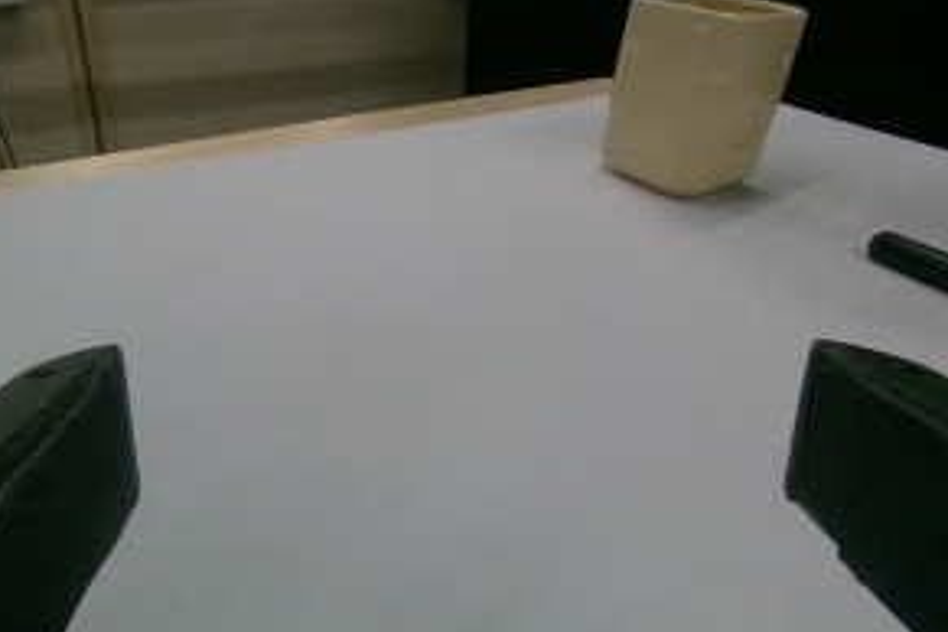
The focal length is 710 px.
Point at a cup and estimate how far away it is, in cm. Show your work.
Pixel: (698, 89)
Endpoints: (616, 71), (774, 111)
Size in pixels = √((774 - 616)² + (111 - 71)²) = 163 px
Physical size ≈ 9.7 cm
Distance from the camera = focal length × physical size / size in pixels = 710 × 9.7 / 163 = 42.3 cm
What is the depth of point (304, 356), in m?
0.285
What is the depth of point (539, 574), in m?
0.203
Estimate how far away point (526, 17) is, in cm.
131.7
